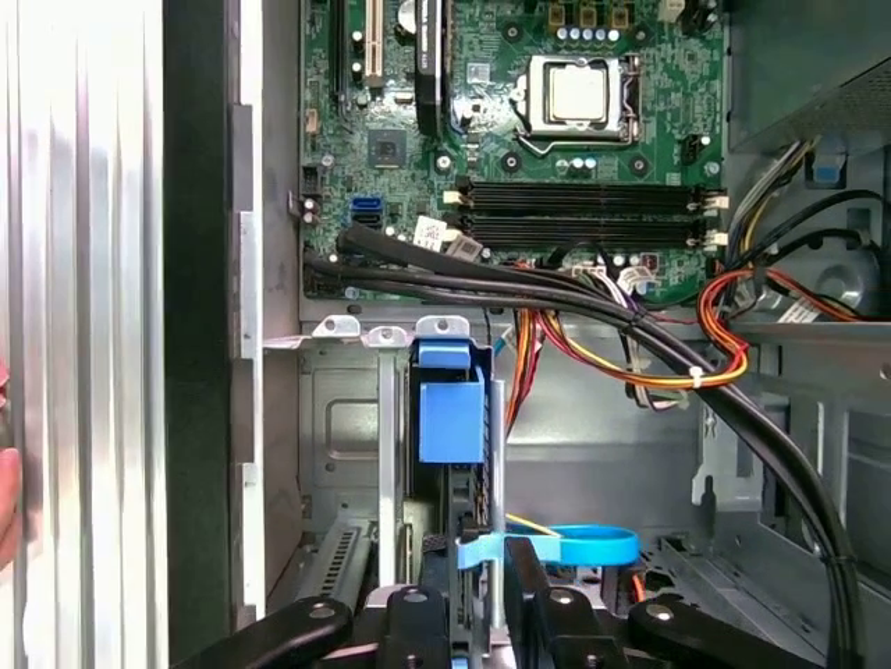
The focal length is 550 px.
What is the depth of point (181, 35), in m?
0.157
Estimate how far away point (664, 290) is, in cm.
32.2
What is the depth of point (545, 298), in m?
0.253
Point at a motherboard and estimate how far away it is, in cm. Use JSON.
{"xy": [481, 131], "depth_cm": 31.6}
